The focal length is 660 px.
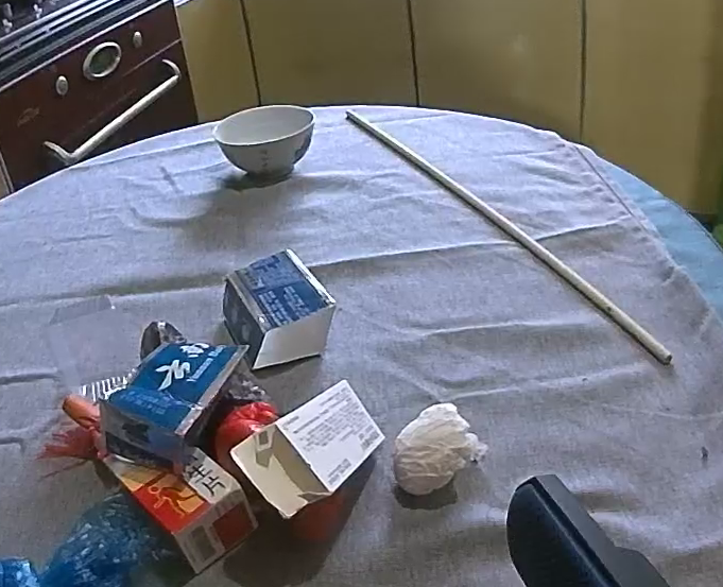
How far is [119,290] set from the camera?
1.861 feet

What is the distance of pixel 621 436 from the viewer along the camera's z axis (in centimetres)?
39.7

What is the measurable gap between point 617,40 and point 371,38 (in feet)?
2.008

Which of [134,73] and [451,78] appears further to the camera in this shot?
[451,78]

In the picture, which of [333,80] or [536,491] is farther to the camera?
[333,80]

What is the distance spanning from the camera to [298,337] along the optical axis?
466 millimetres

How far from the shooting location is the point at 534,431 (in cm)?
40.8

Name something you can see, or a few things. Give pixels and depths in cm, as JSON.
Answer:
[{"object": "bowl", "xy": [264, 138], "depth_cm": 74.0}, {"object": "round grey-clothed tabletop", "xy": [594, 385], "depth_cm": 43.5}, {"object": "white paper wad", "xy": [439, 449], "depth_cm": 35.9}, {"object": "open white box", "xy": [307, 448], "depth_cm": 32.0}, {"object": "blue-and-white carton", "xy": [169, 398], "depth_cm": 33.1}, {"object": "red-and-orange box", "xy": [195, 507], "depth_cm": 32.0}]

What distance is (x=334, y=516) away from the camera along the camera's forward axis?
13.68 inches

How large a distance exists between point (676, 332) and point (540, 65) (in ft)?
3.904

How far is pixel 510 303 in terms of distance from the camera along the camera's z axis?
515 millimetres

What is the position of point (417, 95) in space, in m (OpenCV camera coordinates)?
(0.153, -0.495, 1.595)

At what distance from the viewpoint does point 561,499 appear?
0.331 ft

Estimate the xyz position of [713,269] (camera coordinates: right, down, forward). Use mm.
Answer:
(323, -20, 532)

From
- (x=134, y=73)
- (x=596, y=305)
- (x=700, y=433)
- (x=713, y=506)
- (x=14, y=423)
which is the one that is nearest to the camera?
(x=713, y=506)

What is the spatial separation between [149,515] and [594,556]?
0.293m

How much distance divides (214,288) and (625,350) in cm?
34.5

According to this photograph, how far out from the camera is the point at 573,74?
147.9 centimetres
